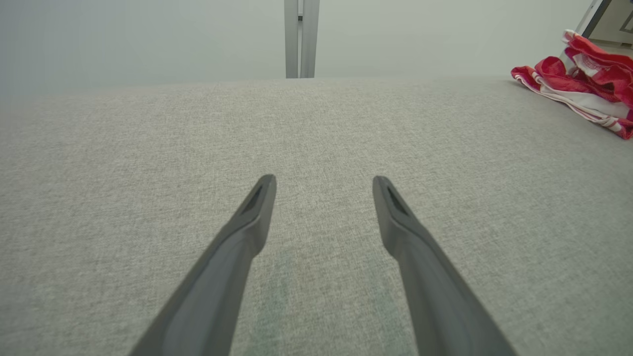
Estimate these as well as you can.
From where the picture was taken, the surface at (302, 194) is about 16.6 cm away.
From the viewpoint of this photo, the surface at (71, 202) is 14.9 cm away.
Between the surface at (474, 182) and the surface at (262, 102), the greater distance from the camera belongs to the surface at (262, 102).
distance from the surface at (331, 200) to the surface at (483, 232) is roughly 10.1 cm
The straight-line distance between the surface at (71, 202) and the surface at (302, 194) is 15.0 cm.
The surface at (262, 102) lies at a distance from the surface at (474, 182) of about 21.7 cm.
Measured from the camera, the surface at (331, 200) is 16.4 cm away.
